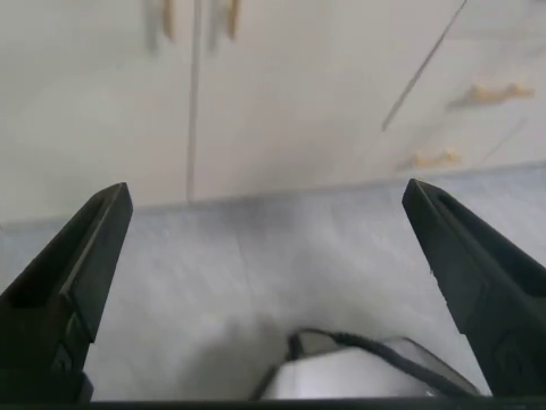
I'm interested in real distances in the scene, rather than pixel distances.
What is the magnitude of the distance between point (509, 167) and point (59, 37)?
139.6 centimetres

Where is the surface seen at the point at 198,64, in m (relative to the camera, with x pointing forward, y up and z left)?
(0.553, 0.212, 0.114)

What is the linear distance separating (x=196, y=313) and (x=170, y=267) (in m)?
0.132

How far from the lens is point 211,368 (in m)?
0.786

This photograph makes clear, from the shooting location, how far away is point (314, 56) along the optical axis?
610 millimetres

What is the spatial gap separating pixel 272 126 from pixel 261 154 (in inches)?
3.29

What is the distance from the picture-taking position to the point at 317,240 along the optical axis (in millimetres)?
1012

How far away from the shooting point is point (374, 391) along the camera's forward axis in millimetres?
642

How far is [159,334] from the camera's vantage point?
79.9 centimetres

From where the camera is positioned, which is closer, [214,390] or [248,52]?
[248,52]

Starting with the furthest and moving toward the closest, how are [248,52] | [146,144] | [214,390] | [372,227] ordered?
1. [372,227]
2. [214,390]
3. [146,144]
4. [248,52]

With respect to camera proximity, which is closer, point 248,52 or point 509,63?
point 248,52

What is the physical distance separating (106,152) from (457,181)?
1.085m

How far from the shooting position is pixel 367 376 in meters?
0.648

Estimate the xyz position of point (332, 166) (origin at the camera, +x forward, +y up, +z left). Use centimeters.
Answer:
(92.8, 9.3, -14.3)

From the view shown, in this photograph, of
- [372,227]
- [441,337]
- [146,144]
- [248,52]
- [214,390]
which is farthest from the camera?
[372,227]

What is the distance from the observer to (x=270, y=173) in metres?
0.875

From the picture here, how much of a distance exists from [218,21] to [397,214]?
808 mm

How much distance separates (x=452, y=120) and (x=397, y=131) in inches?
5.64

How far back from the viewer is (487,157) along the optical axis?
1.156 meters

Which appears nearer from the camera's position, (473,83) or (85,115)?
(85,115)

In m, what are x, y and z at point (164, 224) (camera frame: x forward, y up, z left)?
(0.936, -0.052, 0.283)

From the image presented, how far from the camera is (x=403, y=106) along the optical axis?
0.805 metres
